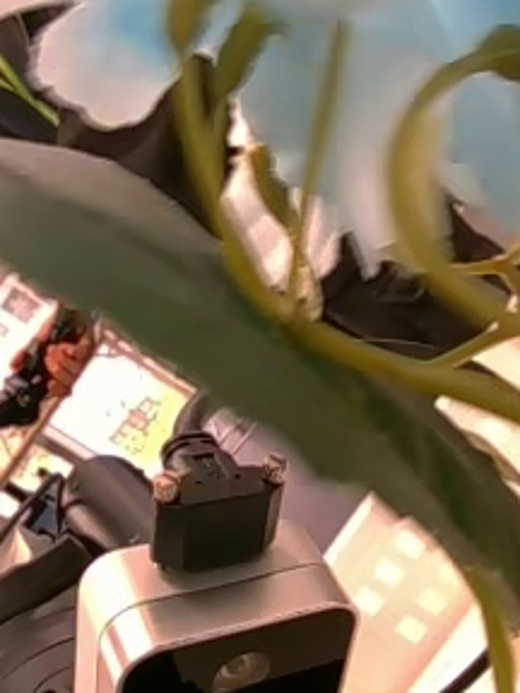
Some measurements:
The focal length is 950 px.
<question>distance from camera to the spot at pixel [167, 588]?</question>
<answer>6.5 inches.</answer>
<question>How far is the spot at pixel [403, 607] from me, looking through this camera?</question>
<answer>26.0 inches.</answer>
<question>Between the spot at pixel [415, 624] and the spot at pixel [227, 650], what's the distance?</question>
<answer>21.1 inches.</answer>
